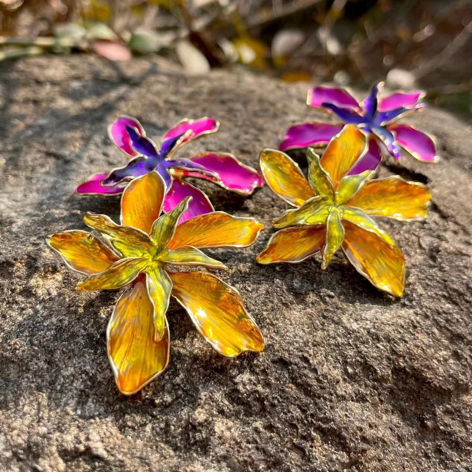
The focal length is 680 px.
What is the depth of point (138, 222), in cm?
17.3
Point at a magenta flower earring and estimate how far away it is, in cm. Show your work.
Position in the image: (172, 166)
Endpoints: (88, 177), (260, 177)
Apparent size = 260 − 88 = 172 px
Real size ≈ 4.7 cm
Depth = focal length × real size ÷ apparent size = 680 × 4.7 ÷ 172 = 18.6 cm
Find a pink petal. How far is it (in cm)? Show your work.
Position in the image: (228, 172)
Endpoints: (191, 157), (260, 186)
Apparent size = √((260 − 191)² + (186 − 157)²) = 75 px
Real size ≈ 2.1 cm
Depth = focal length × real size ÷ apparent size = 680 × 2.1 ÷ 75 = 19.0 cm
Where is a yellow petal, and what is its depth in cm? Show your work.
Position in the image: (135, 341)
Endpoints: (134, 283), (137, 391)
Apparent size = √((137 − 134)² + (391 − 283)²) = 108 px
Real size ≈ 2.5 cm
Depth = focal length × real size ÷ apparent size = 680 × 2.5 ÷ 108 = 15.7 cm
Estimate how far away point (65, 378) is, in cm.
15.7
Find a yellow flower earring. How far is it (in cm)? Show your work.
Position in the image: (158, 280)
Endpoints: (122, 195), (228, 356)
Apparent size = √((228 − 122)² + (356 − 195)²) = 193 px
Real size ≈ 4.6 cm
Depth = focal length × real size ÷ apparent size = 680 × 4.6 ÷ 193 = 16.2 cm
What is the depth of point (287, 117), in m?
0.234
